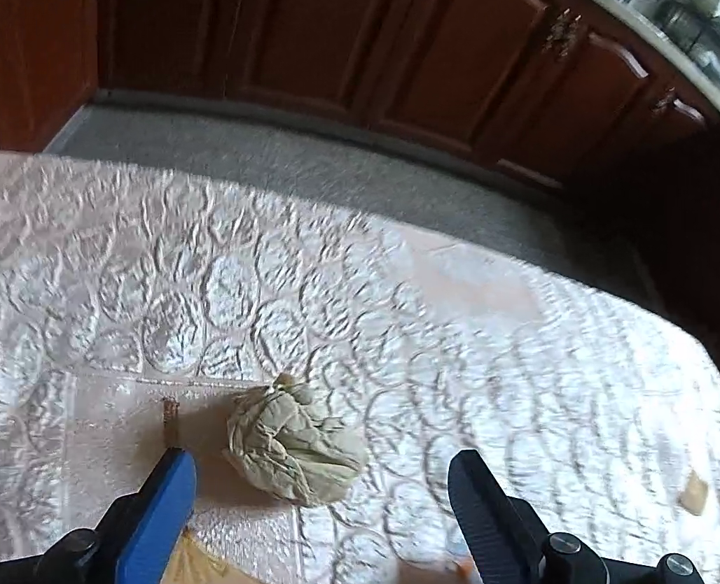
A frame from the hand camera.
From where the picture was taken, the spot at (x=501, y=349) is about 0.26 m away.
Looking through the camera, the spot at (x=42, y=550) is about 0.12 m away.
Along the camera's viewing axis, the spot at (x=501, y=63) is 1.04 m out.
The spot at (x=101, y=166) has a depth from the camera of 0.24 m.
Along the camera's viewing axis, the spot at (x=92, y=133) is 0.97 m out.
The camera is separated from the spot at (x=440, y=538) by 0.18 m.
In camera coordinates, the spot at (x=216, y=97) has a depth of 1.11 m.
